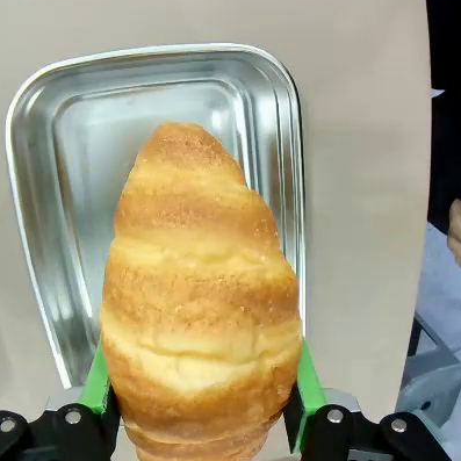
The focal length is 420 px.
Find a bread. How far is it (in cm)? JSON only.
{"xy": [201, 324], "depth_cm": 10.0}
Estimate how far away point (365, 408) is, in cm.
31.6
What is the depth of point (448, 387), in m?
1.007
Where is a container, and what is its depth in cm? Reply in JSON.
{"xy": [83, 115], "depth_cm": 21.0}
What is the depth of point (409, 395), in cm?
97.7
